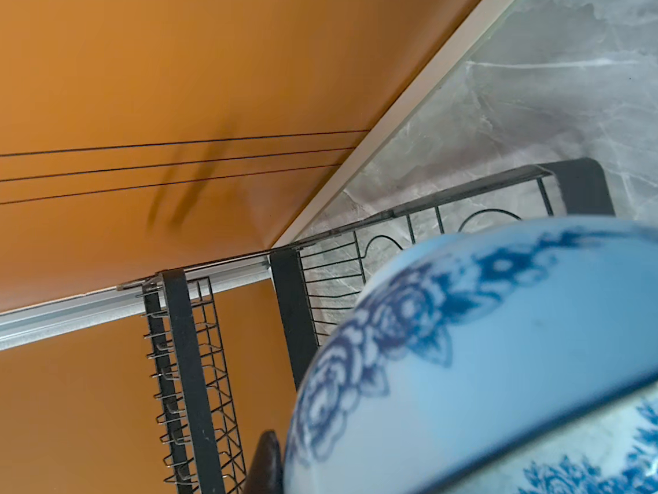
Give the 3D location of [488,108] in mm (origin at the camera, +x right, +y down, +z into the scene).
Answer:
(124, -103, 315)

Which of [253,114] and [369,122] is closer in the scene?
[253,114]

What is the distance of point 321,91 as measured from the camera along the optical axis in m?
0.363

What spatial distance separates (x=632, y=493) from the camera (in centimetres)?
12.1

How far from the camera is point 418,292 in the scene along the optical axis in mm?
71

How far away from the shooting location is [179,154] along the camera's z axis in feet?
1.203

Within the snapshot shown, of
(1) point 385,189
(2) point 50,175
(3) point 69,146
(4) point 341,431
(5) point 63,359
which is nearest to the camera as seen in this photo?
(4) point 341,431

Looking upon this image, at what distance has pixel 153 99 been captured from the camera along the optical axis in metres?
0.288

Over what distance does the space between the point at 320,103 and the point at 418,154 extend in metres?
0.107

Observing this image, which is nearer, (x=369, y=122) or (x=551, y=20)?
(x=551, y=20)

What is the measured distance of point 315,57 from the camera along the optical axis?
12.47 inches

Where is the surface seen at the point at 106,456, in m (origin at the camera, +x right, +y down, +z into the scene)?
(-0.349, 0.305, 0.591)

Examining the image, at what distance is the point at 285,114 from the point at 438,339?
1.132ft

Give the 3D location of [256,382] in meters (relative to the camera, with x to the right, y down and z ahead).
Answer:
(-0.140, 0.239, 0.740)

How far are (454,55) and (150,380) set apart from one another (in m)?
0.637

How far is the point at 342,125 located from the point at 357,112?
0.079 ft

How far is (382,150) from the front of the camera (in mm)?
428

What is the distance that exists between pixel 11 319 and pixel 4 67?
19.39 inches

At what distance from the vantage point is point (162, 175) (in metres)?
0.386

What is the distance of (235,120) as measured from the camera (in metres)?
0.353

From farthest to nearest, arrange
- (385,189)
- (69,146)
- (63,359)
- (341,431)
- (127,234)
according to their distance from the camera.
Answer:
(63,359) > (127,234) > (385,189) > (69,146) > (341,431)

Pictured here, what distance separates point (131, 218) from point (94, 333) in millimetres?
302

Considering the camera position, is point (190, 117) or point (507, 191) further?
point (190, 117)
